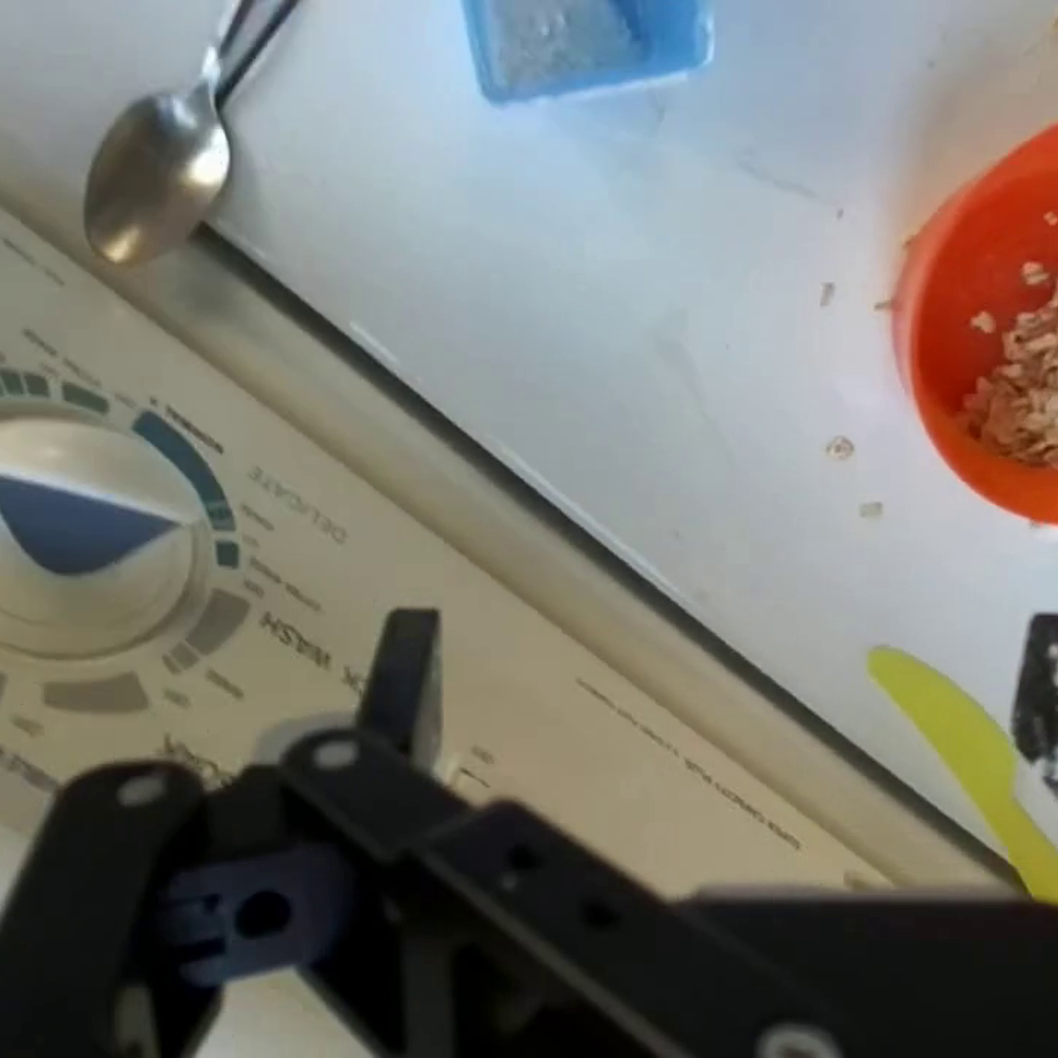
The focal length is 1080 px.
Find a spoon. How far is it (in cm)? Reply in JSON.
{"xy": [160, 177], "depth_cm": 30.9}
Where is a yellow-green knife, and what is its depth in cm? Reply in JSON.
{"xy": [970, 766], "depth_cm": 39.5}
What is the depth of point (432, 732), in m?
0.14
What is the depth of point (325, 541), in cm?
29.6
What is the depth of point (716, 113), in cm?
32.9
